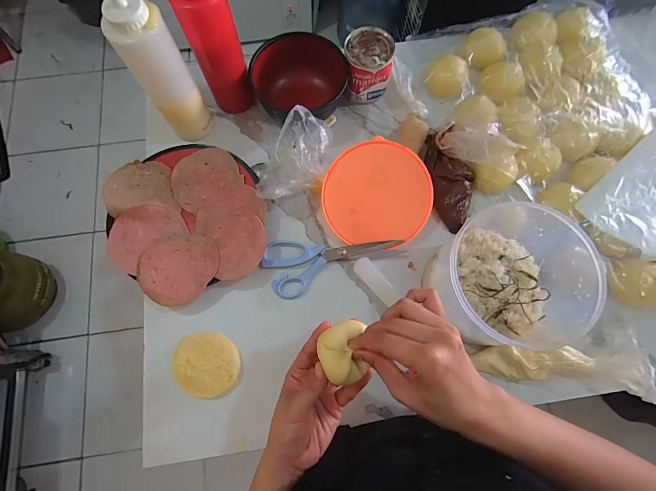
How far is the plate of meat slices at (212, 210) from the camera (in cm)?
47.8
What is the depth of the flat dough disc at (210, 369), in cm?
43.7
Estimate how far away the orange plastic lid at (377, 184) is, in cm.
47.1
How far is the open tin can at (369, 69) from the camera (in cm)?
52.4
